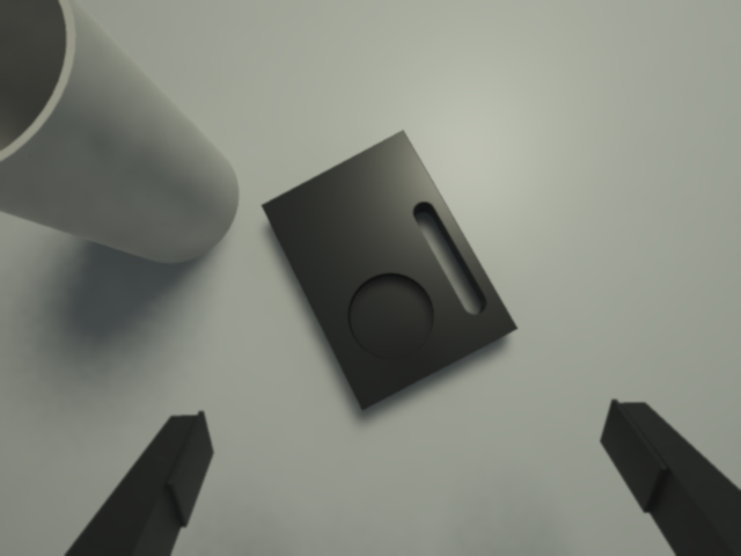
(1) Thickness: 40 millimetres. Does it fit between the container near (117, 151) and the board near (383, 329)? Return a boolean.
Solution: False
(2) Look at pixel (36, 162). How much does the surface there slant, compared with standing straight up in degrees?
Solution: 0°.
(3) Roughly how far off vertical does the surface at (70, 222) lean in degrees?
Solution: 0°.
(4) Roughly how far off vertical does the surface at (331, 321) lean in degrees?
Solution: 90°.
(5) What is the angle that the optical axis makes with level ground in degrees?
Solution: 80°.
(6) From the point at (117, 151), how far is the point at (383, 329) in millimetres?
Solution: 130 millimetres.
